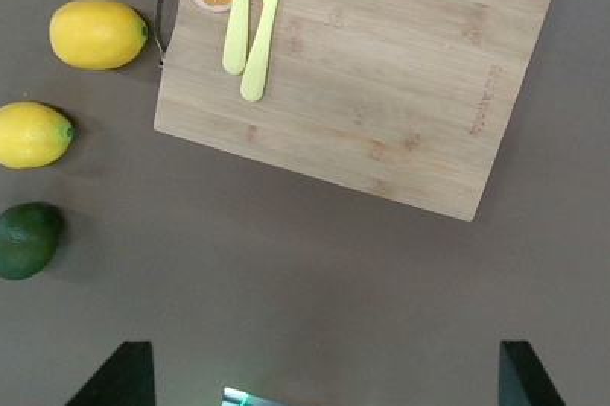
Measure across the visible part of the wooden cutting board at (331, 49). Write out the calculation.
Physical size: about 32.5 cm
Edges: (177, 4), (514, 103)
Size in the image = sqrt((514 - 177)^2 + (103 - 4)^2) = 351 px
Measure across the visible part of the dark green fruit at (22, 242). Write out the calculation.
Physical size: about 7.9 cm
Edges: (10, 279), (36, 202)
Size in the image = sqrt((36 - 10)^2 + (279 - 202)^2) = 81 px
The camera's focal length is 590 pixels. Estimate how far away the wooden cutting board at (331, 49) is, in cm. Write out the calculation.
Distance from the camera = focal length * physical size / size in the image = 590 * 32.5 / 351 = 54.6 cm
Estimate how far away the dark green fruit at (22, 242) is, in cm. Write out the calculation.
Distance from the camera = focal length * physical size / size in the image = 590 * 7.9 / 81 = 57.5 cm
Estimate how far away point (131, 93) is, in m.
0.586
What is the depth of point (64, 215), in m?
0.631
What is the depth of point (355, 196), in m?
0.596
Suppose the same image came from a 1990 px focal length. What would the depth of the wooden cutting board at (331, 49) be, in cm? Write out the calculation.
Distance from the camera = focal length * physical size / size in the image = 1990 * 32.5 / 351 = 184.3 cm
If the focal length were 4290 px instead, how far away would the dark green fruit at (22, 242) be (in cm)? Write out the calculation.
Distance from the camera = focal length * physical size / size in the image = 4290 * 7.9 / 81 = 418.4 cm
